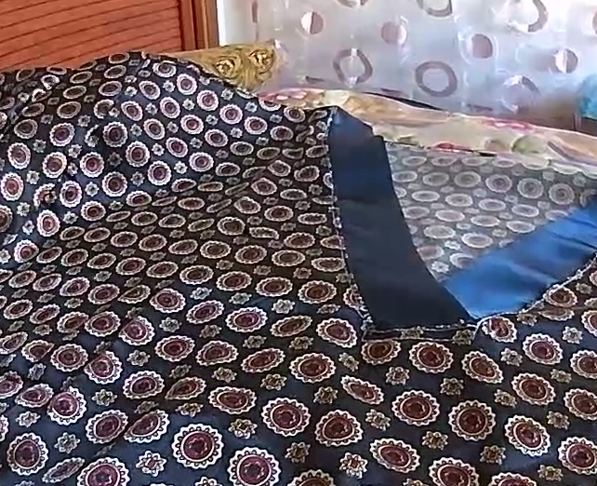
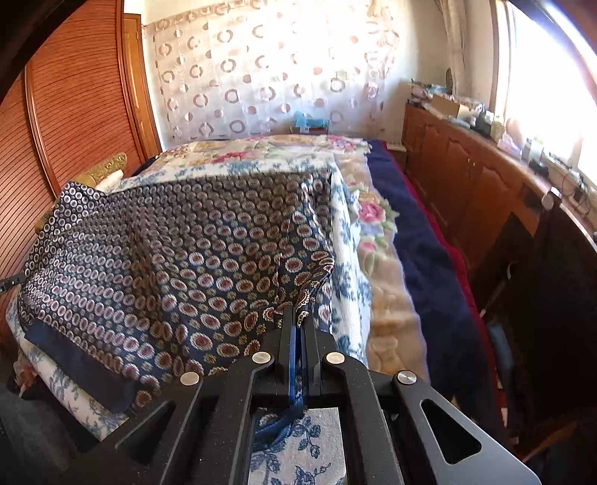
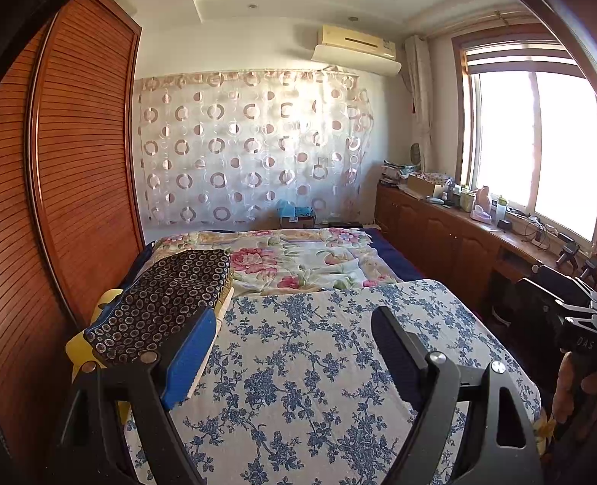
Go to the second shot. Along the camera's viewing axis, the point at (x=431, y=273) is five hundred fifty-two millimetres out.
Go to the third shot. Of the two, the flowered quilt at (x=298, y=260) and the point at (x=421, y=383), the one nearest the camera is the point at (x=421, y=383).
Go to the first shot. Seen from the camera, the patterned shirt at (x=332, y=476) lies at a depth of one hundred sixty-six millimetres.
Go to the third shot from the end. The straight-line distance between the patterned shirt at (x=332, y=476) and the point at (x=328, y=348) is sixty-four millimetres.
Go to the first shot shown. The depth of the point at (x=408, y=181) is three hundred fifty-five millimetres.
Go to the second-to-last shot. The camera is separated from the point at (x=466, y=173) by one thousand thirty millimetres.
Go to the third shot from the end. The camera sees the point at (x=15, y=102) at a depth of three hundred eighteen millimetres.
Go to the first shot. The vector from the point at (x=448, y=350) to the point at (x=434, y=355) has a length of seven millimetres.
